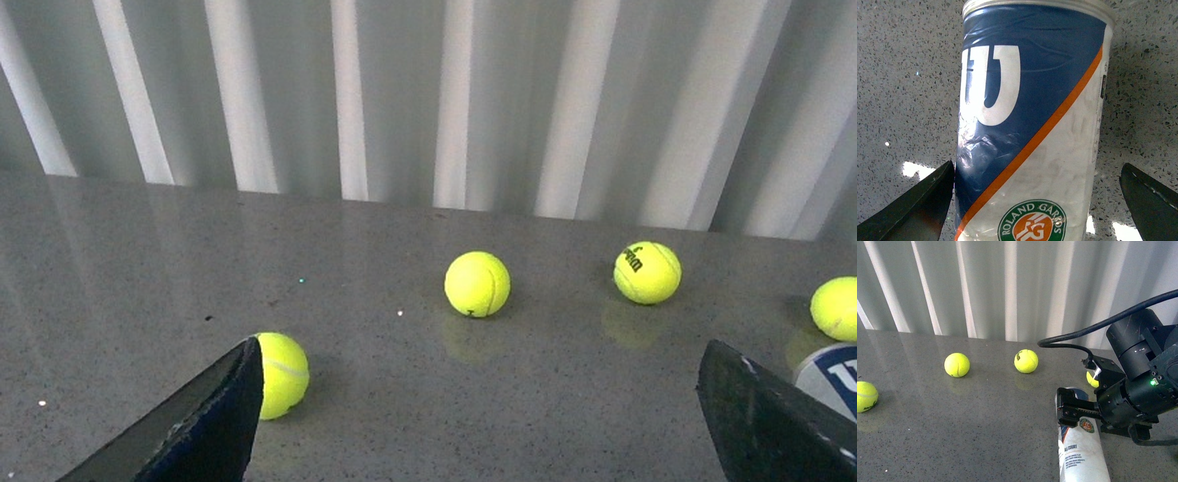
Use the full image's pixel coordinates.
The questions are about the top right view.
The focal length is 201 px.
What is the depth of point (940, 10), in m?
0.159
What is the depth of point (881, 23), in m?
0.178
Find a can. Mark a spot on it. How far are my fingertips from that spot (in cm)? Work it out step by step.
Where the fingertips would meet: pixel (1033, 167), depth ≈ 10.0 cm
Can: pixel (1032, 115), depth ≈ 7.3 cm
Forward = object depth − fingertip depth = 7.3 − 10.0 = -2.7 cm
Right of the fingertips ≈ -0.2 cm
Down from the fingertips ≈ -2.5 cm
Total distance = √(forward² + right² + down²) = √((-2.7)² + (-0.2)² + (-2.5)²) = 3.7 cm
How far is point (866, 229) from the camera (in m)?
0.057
